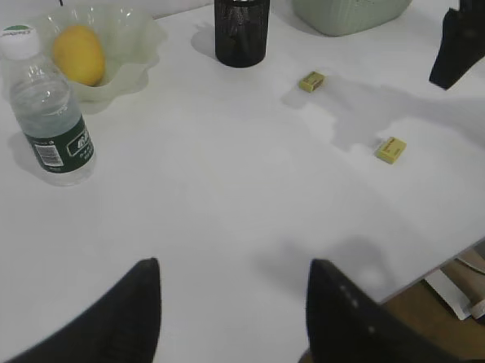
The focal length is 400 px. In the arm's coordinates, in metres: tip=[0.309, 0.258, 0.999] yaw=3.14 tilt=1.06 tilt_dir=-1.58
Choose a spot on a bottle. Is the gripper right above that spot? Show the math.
Bottle: at (43, 103)
Going straight down, the gripper lands: below the picture
Error right in the picture ≈ -0.171 m
Error up in the picture ≈ 0.245 m
Picture right, in the arm's axes = (cos(yaw), sin(yaw)) = (cos(3.14), sin(3.14)) = (-1.000, 0.002)
Picture up, in the arm's axes = (-sin(yaw), cos(yaw)) = (-0.002, -1.000)
Move = error right × picture right + error up × picture up = -0.171 × (-1.000, 0.002) + 0.245 × (-0.002, -1.000) = (0.171, -0.245) m
Goal = tip + move = (0.309, 0.258) + (0.171, -0.245) = (0.480, 0.013) m
Distance to move = √(0.171² + (-0.245)²) = 0.299 m
Lined up (within 0.02 m)? 0.299 ≥ 0.02, so no
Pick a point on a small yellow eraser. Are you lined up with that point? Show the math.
Small yellow eraser: at (393, 146)
Going straight down, the gripper lands: below the picture
Error right in the picture ≈ 0.196 m
Error up in the picture ≈ 0.287 m
Picture right, in the arm's axes = (cos(yaw), sin(yaw)) = (cos(3.14), sin(3.14)) = (-1.000, 0.002)
Picture up, in the arm's axes = (-sin(yaw), cos(yaw)) = (-0.002, -1.000)
Move = error right × picture right + error up × picture up = 0.196 × (-1.000, 0.002) + 0.287 × (-0.002, -1.000) = (-0.197, -0.287) m
Goal = tip + move = (0.309, 0.258) + (-0.197, -0.287) = (0.112, -0.029) m
Distance to move = √((-0.197)² + (-0.287)²) = 0.348 m
Lined up (within 0.02 m)? 0.348 ≥ 0.02, so no
